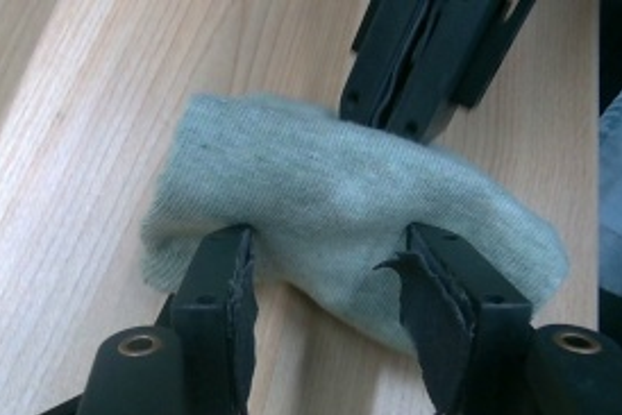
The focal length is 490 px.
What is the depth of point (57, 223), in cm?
13.3
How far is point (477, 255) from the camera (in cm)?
8.8
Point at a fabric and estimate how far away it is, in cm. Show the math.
Position in the image: (287, 171)
Opposite edges: (338, 313), (383, 135)
Size in pixels = sqrt((383 - 338)^2 + (313 - 135)^2) = 184 px
Physical size ≈ 4.3 cm
Depth = focal length * physical size / size in pixels = 490 * 4.3 / 184 = 11.5 cm
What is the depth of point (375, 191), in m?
0.103
